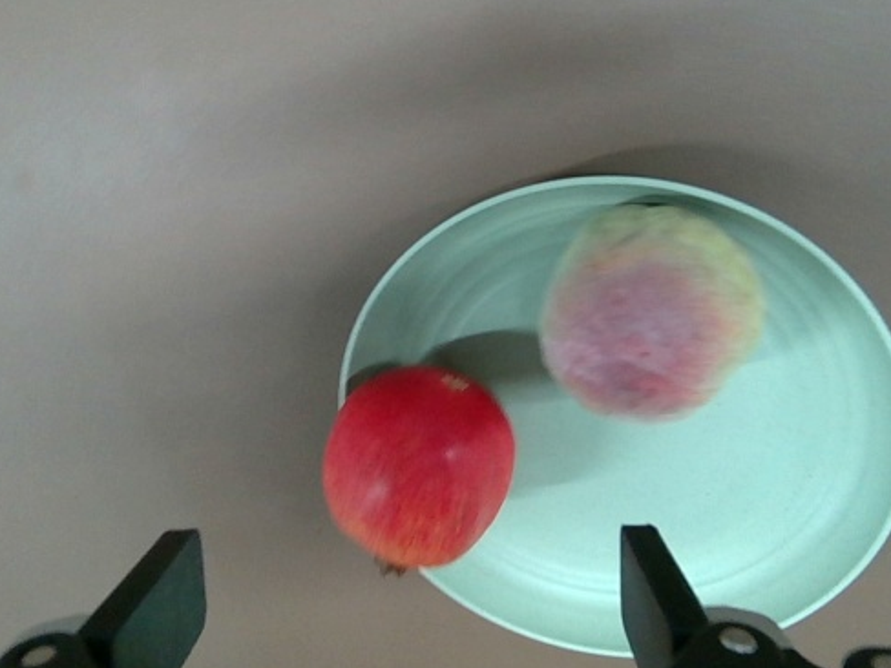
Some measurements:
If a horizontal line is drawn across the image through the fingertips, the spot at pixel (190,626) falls below it.
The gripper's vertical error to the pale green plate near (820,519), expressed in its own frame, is 5.5 centimeters down.
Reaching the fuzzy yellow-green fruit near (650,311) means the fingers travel 7.4 centimeters right, 4.2 centimeters up and 7.2 centimeters forward.
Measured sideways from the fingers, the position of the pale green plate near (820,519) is 16.4 centimeters right.
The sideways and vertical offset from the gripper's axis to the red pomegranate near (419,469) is 0.4 centimeters left and 2.4 centimeters down.
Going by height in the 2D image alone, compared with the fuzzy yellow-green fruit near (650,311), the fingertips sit lower.
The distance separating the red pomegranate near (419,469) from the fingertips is 10.7 centimeters.
